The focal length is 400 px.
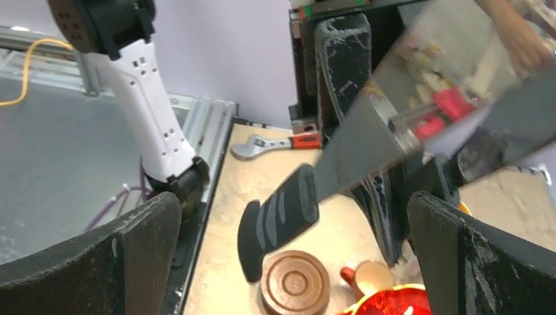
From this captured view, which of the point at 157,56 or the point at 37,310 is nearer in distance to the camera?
the point at 37,310

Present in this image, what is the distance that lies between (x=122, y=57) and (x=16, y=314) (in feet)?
1.45

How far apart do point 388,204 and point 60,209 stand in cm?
65.9

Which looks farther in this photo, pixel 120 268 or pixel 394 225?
pixel 394 225

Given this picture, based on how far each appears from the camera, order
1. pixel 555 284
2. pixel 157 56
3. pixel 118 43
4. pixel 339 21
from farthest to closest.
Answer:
pixel 157 56 > pixel 118 43 > pixel 339 21 > pixel 555 284

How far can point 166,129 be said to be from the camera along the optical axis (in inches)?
21.52

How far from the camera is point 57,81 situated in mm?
882

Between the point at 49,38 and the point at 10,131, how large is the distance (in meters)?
0.29

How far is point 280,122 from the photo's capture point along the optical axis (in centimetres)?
89.7

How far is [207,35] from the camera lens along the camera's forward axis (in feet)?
2.56

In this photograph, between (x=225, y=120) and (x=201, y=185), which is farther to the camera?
(x=225, y=120)

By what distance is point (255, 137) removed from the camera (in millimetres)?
839

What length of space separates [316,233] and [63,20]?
0.50m

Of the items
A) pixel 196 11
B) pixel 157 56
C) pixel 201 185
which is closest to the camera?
pixel 201 185

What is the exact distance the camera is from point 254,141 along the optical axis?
32.71 inches

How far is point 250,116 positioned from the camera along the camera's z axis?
907 millimetres

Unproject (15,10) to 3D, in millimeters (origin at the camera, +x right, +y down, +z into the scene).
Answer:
(-608, -341, 943)

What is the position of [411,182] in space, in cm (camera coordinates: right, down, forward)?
(6.3, 1.2, 18.5)

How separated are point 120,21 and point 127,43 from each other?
27 millimetres

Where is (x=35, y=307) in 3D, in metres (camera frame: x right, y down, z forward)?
(-0.042, 0.026, 0.070)

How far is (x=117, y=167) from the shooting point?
760 millimetres

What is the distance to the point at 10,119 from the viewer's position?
807 millimetres
